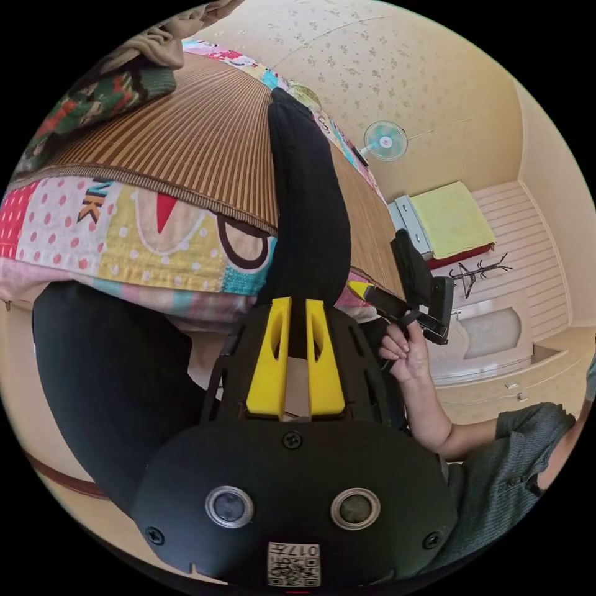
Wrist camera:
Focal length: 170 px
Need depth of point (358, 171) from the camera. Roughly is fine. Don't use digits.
ninety-seven centimetres
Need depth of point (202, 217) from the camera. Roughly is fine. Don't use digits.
sixteen centimetres
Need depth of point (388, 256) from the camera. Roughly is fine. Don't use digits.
seventy-nine centimetres
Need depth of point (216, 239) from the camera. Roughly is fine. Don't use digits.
seventeen centimetres
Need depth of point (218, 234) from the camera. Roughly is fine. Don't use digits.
seventeen centimetres
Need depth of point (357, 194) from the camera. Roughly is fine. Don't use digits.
seventy centimetres
